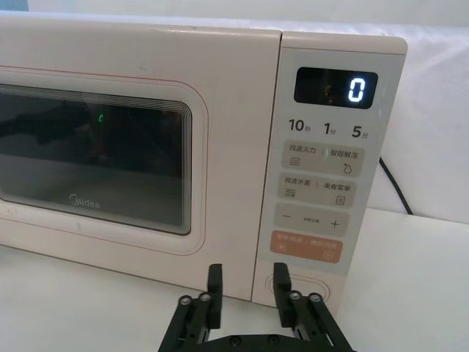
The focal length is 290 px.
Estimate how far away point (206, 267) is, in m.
0.276
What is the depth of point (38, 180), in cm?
29.2
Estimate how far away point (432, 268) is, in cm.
37.2
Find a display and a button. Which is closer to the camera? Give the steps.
Display: pixel (344, 88), depth ≈ 19.2 cm
Button: pixel (306, 219), depth ≈ 23.3 cm
Comparison: 19.2 < 23.3
Closer to the camera: display
